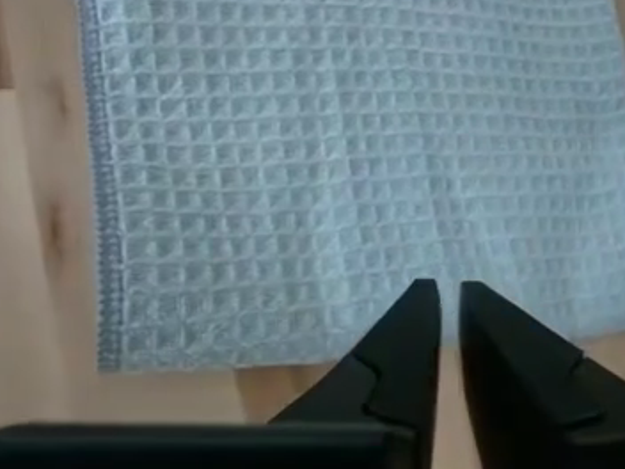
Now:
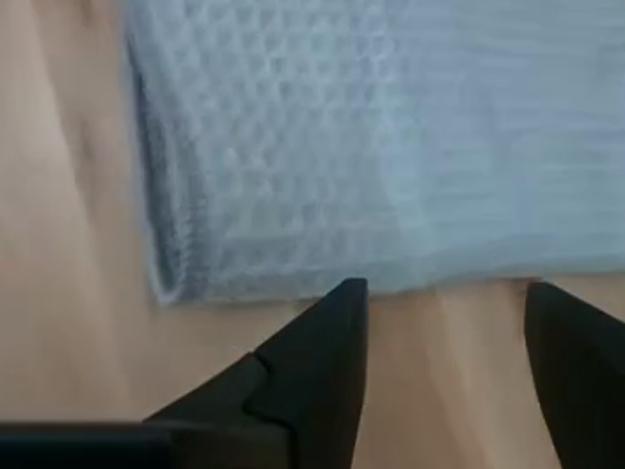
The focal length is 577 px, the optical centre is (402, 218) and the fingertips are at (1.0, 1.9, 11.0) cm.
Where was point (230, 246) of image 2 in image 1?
[136, 333]
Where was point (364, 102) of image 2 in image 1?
[306, 180]
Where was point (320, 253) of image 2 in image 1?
[229, 333]
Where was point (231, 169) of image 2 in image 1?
[149, 263]
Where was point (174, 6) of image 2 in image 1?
[129, 105]
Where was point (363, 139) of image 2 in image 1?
[297, 218]
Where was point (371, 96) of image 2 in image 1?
[314, 174]
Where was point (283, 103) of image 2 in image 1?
[222, 189]
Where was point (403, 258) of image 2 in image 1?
[319, 333]
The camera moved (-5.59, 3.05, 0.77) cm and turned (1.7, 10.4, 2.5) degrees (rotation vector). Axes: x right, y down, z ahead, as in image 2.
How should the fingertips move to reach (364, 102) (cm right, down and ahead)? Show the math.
Match in image 1: (306, 180)
Lens distortion: small
Without the rotation = (306, 180) rotated by (-1.7, -10.4, -2.5) degrees = (193, 203)
Shift in x = 193 - 364 = -171 px
Pixels from centre = 193 - 402 = -209 px
Depth = (focal length * move right - pixels from centre * move ahead) / shift = (577 * (-5.59) - (-209) * 0.77) / (-171) = (-3225.43 - (-160.93)) / (-171) = -3064.5 / (-171) = 17.9 cm
Right of the camera = (x - centre x) * depth / focal length = (364 - 402) * 17.9 / 577 = -1.2 cm
Down from the camera = (y - centre y) * depth / focal length = (102 - 218) * 17.9 / 577 = -3.6 cm
Offset = (right, down, depth) - fingertips = (-1.2, -3.6, 17.9) - (1.0, 1.9, 11.0) = (-2.2, -5.5, 6.9) cm
Between the fingers? no
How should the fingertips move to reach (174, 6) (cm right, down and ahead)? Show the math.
Match in image 1: (129, 105)
Lens distortion: small
Without the rotation = (129, 105) rotated by (-1.7, -10.4, -2.5) degrees = (-16, 127)
Shift in x = -16 - 174 = -190 px
Pixels from centre = -16 - 402 = -418 px
Depth = (focal length * move right - pixels from centre * move ahead) / shift = (577 * (-5.59) - (-418) * 0.77) / (-190) = (-3225.43 - (-321.86)) / (-190) = -2903.57 / (-190) = 15.3 cm
Right of the camera = (x - centre x) * depth / focal length = (174 - 402) * 15.3 / 577 = -6.0 cm
Down from the camera = (y - centre y) * depth / focal length = (6 - 218) * 15.3 / 577 = -5.6 cm
Offset = (right, down, depth) - fingertips = (-6.0, -5.6, 15.3) - (1.0, 1.9, 11.0) = (-7.0, -7.5, 4.3) cm
Between the fingers? no
